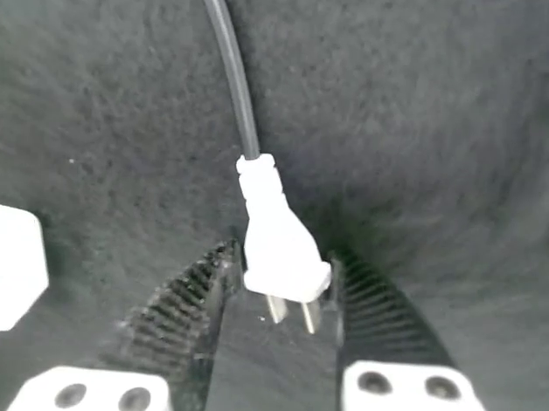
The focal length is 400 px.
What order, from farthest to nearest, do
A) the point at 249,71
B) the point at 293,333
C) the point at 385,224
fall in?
1. the point at 293,333
2. the point at 385,224
3. the point at 249,71

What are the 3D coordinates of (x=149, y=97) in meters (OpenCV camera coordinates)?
(-0.033, -0.029, 0.104)

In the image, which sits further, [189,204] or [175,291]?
[189,204]

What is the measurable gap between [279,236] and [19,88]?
8.0cm

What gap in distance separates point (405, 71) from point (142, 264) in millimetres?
103

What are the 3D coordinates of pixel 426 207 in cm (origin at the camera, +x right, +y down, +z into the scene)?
(4.3, 0.0, 11.5)

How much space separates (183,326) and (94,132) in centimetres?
5.9

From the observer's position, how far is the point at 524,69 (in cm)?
9.3

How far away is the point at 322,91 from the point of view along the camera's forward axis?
0.323 feet

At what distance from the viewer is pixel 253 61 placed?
0.314 ft

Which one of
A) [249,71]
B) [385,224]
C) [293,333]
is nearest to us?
[249,71]

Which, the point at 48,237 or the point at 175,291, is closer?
the point at 175,291

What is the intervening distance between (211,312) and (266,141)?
4.7cm

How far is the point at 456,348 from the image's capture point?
147 mm

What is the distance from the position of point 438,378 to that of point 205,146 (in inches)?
3.13

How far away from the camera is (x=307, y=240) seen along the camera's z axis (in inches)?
4.61

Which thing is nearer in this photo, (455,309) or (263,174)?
(263,174)

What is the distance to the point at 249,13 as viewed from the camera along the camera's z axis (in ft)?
0.29

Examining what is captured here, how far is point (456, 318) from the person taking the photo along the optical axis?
0.14 metres

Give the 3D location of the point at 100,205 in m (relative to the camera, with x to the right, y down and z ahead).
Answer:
(-0.055, 0.000, 0.124)

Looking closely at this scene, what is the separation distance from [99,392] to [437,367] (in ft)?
0.22

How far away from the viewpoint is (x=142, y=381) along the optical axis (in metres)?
0.08

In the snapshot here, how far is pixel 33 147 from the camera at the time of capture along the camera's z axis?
11.4 centimetres
